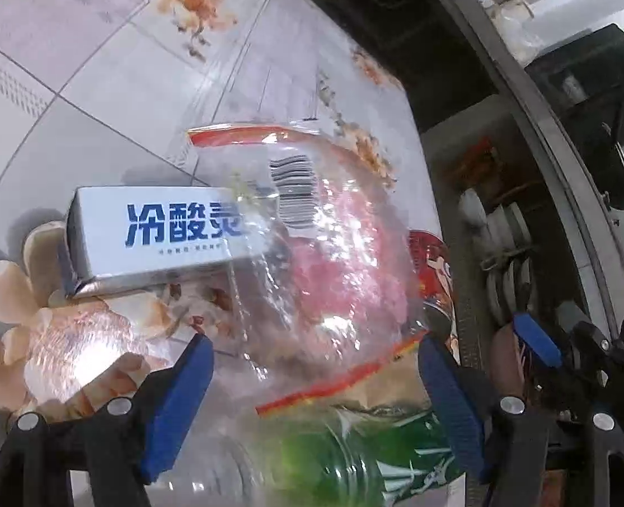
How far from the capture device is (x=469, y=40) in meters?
0.931

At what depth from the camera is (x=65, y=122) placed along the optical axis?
0.137 meters

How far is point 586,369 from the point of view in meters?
0.200

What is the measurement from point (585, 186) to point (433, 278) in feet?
2.271

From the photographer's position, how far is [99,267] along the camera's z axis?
96 mm

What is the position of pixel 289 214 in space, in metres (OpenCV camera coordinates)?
(-0.010, -0.018, 0.160)

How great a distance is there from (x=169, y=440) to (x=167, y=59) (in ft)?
0.797

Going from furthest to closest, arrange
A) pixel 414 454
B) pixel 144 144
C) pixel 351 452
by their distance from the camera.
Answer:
pixel 144 144 → pixel 414 454 → pixel 351 452

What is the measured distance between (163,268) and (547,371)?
0.948 ft

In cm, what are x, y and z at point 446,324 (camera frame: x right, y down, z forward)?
(9.9, 5.2, 23.4)

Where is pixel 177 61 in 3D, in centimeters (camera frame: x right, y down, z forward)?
(-10.1, -14.4, 21.4)

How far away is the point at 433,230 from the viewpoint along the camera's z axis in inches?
18.28

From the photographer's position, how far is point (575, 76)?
0.969 meters

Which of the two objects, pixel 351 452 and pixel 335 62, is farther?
pixel 335 62

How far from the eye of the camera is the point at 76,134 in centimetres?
14.1

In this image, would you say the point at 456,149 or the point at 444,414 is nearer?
the point at 444,414

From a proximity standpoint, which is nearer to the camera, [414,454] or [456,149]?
[414,454]

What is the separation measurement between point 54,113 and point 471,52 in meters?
1.367

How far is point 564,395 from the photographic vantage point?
0.220m

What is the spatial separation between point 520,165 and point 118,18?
130.4 cm

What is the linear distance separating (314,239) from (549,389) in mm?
256

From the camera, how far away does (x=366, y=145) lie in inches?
15.74

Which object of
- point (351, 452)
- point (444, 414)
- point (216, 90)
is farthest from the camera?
point (216, 90)
